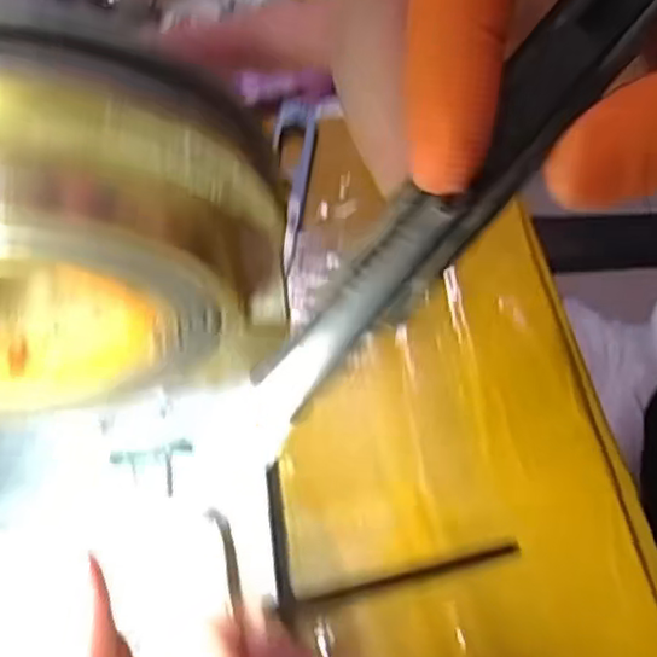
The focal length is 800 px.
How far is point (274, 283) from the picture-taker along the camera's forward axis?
20.1cm

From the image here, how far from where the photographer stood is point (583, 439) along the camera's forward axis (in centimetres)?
31.4

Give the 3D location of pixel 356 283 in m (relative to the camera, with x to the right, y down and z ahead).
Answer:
(0.006, -0.009, 0.151)

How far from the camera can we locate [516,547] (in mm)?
298

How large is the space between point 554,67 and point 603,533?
211 millimetres

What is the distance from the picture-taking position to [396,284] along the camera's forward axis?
0.489 ft

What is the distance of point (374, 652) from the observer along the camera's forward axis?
28.5cm

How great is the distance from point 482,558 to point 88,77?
21.6 cm

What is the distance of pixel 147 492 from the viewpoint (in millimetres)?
305

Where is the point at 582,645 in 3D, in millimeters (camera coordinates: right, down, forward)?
(89, 108, 283)

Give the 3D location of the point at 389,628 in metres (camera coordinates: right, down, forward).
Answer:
(0.022, 0.101, 0.288)

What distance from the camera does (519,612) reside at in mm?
289

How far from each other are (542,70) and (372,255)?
1.87 inches

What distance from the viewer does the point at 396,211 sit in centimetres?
14.9

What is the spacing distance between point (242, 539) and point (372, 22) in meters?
0.190

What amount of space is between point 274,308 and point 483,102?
0.085m

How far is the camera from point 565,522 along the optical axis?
0.301 meters
